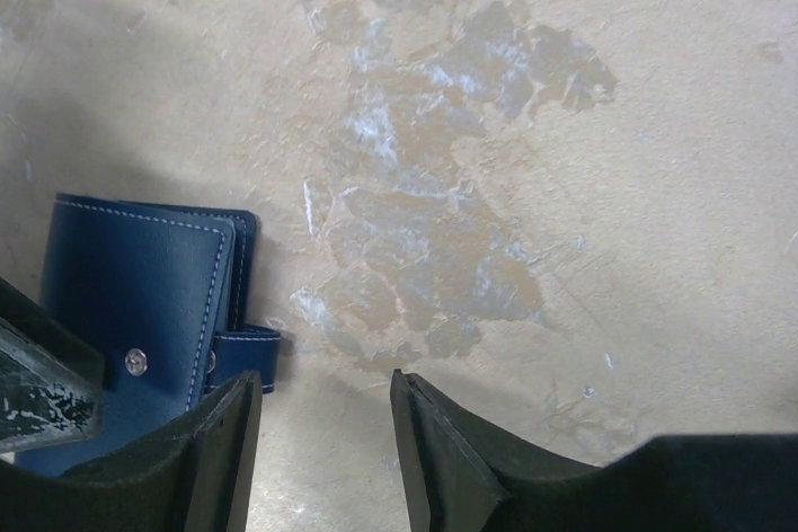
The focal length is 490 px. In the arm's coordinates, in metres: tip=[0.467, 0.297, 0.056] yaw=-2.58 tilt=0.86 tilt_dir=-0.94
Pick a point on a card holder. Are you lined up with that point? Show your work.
Card holder: pixel (147, 273)
Where the gripper would land, going straight down: (335, 351)
Offset right in the picture: about -0.060 m
Offset up in the picture: about 0.028 m
Picture right, in the arm's axes = (cos(yaw), sin(yaw)) = (cos(-2.58), sin(-2.58)) = (-0.846, -0.533)
Picture up, in the arm's axes = (-sin(yaw), cos(yaw)) = (0.533, -0.846)
Move = offset right * picture right + offset up * picture up = -0.060 * (-0.846, -0.533) + 0.028 * (0.533, -0.846) = (0.066, 0.008) m
Goal = tip + move = (0.467, 0.297) + (0.066, 0.008) = (0.533, 0.305) m
Distance to move = sqrt(0.066^2 + 0.008^2) = 0.066 m
Lined up (within 0.02 m)? 0.066 >= 0.02, so no
